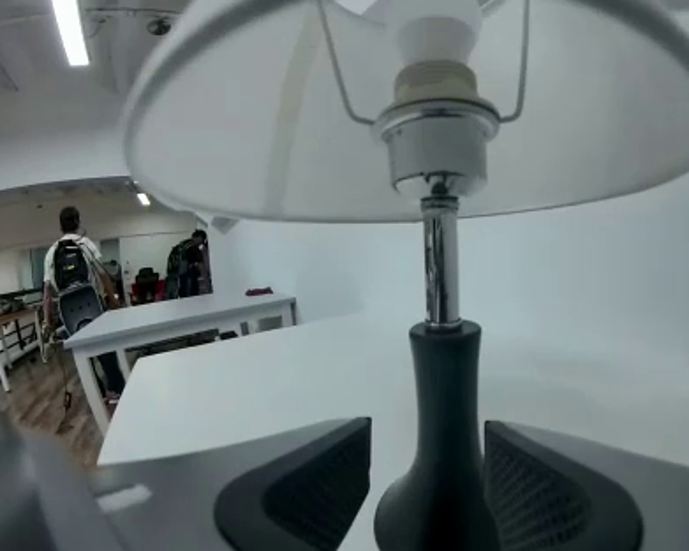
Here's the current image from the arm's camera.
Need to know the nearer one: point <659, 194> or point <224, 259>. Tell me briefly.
point <659, 194>

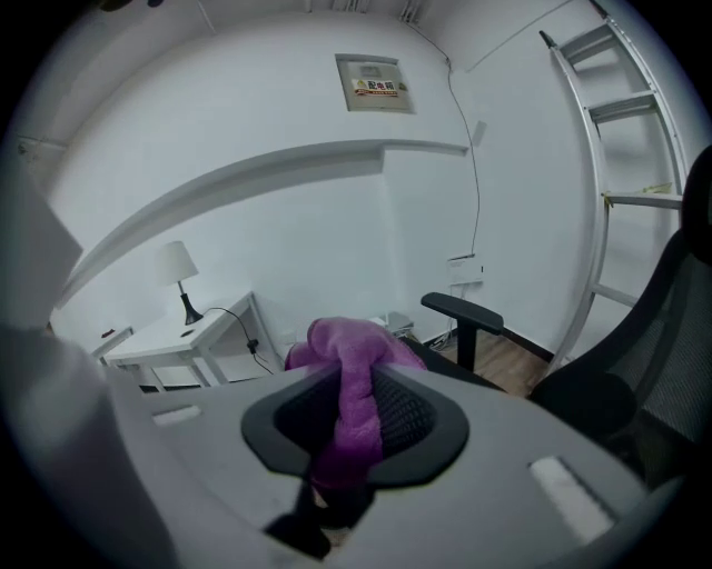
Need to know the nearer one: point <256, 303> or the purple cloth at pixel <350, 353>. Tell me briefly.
the purple cloth at pixel <350, 353>

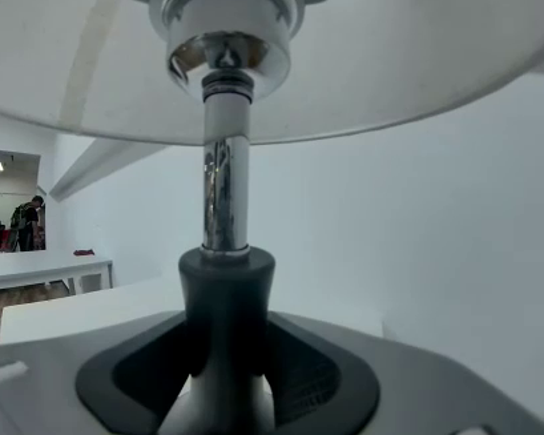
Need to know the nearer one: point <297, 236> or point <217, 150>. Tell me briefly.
point <217, 150>

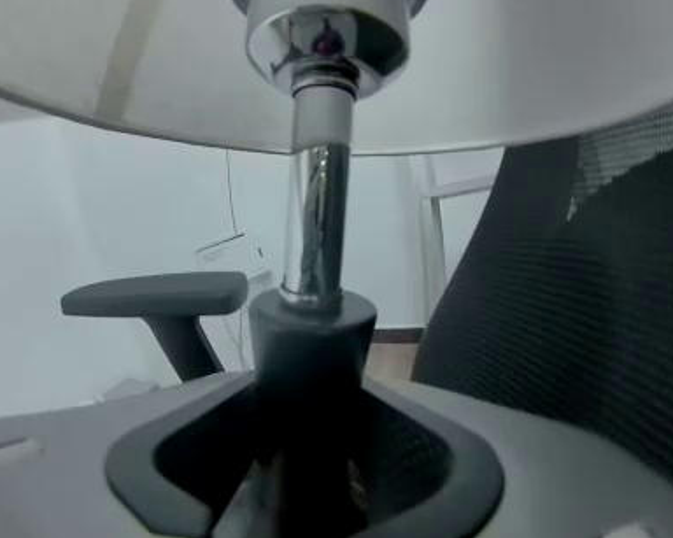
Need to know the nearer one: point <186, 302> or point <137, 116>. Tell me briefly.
point <137, 116>

